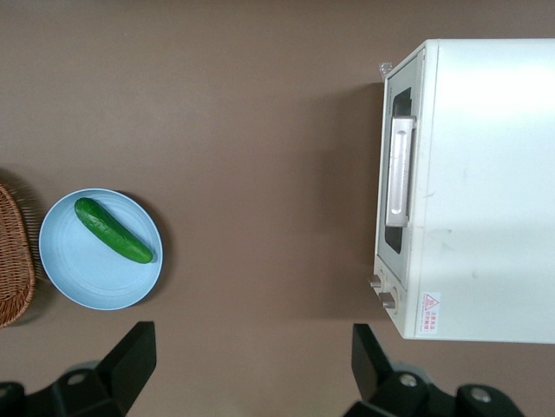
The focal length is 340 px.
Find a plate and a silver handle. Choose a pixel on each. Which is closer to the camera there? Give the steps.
Plate: pixel (89, 273), depth: about 62.9 cm
Silver handle: pixel (401, 123), depth: about 39.3 cm
Comparison: 39.3 < 62.9
Closer to the camera: silver handle
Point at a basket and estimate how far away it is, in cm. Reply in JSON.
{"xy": [16, 260], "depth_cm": 62.3}
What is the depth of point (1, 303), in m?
0.64
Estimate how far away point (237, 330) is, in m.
0.65
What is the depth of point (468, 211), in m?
0.39
